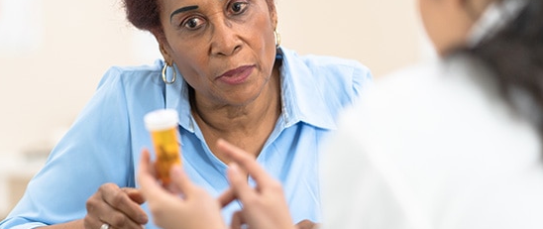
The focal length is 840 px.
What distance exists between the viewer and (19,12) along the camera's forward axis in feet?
13.1

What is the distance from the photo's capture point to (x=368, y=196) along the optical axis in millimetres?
798

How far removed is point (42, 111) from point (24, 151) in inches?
8.5

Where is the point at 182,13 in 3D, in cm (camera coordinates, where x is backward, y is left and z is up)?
(-167, 18, 20)

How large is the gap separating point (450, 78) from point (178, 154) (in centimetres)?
43

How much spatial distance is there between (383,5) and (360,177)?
419 cm

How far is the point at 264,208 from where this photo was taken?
1.07 m

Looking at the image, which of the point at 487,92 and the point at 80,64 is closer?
the point at 487,92

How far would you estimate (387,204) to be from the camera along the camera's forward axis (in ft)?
2.59

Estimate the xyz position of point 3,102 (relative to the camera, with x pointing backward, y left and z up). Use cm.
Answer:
(-399, 129, 6)

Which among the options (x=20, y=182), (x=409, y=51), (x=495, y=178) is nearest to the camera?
(x=495, y=178)

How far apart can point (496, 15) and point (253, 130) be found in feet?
3.30

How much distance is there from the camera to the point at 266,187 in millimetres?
1079

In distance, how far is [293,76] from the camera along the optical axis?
72.3 inches

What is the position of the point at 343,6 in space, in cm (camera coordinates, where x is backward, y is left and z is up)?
(-502, -42, 64)

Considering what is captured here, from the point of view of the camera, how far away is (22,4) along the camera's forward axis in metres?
3.99

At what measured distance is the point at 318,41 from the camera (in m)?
5.07

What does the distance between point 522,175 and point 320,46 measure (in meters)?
4.30

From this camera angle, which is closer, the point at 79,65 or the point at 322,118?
the point at 322,118

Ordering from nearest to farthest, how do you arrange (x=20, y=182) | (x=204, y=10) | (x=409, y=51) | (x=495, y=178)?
(x=495, y=178) < (x=204, y=10) < (x=20, y=182) < (x=409, y=51)

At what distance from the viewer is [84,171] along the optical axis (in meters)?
1.68

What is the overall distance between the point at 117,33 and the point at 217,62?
8.93 ft
